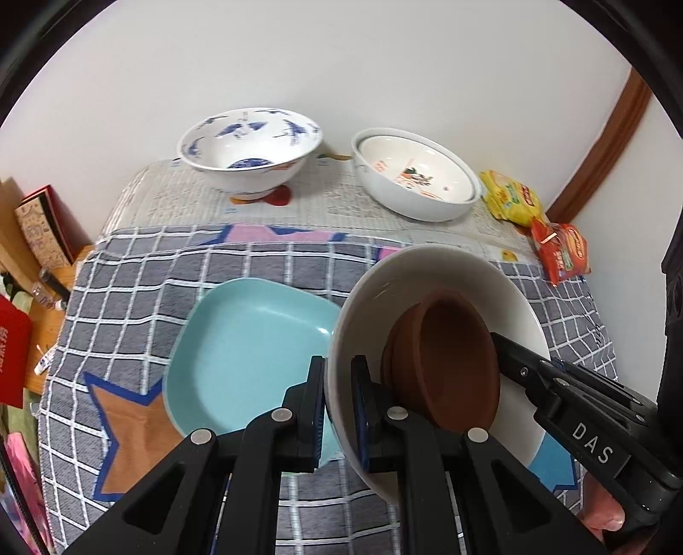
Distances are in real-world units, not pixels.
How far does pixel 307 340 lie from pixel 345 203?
0.208 meters

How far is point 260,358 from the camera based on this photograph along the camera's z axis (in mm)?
207

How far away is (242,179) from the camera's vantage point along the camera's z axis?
0.801ft

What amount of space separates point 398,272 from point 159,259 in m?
0.256

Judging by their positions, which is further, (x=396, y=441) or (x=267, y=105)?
(x=267, y=105)

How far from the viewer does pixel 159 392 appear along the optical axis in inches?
6.73

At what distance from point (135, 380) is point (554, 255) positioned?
579 mm

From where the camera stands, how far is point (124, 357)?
0.566ft

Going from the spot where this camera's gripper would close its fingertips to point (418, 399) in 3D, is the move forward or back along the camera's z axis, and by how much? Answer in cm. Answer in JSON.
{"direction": "back", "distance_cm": 4.2}

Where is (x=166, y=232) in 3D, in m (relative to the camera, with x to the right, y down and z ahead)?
(-0.206, -0.077, 0.261)

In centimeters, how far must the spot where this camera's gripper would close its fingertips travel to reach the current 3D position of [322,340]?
8.5

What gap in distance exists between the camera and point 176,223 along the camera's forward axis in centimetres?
27.5

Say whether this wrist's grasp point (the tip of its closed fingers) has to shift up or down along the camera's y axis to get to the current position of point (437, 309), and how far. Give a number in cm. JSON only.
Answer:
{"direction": "up", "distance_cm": 2.9}

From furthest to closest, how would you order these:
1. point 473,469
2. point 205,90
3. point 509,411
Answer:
point 205,90, point 509,411, point 473,469

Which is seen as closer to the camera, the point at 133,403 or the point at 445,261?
the point at 445,261

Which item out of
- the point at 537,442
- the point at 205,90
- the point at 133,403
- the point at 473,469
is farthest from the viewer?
the point at 205,90

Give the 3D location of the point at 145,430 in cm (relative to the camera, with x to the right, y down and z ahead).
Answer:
(-15.7, 10.9, 15.1)

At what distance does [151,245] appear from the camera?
24.7 centimetres

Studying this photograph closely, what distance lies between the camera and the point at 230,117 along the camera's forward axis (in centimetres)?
29.5

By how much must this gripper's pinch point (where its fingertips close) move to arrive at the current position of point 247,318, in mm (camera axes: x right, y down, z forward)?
(-77, -17, 86)

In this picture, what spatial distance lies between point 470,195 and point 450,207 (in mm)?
69

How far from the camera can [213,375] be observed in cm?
19.2

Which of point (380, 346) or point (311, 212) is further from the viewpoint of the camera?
point (311, 212)

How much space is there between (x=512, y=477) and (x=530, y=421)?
81mm

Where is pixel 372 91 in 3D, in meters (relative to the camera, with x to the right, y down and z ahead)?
(0.054, -0.319, 0.313)

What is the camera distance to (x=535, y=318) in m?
0.116

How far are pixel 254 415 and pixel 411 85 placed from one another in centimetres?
47.9
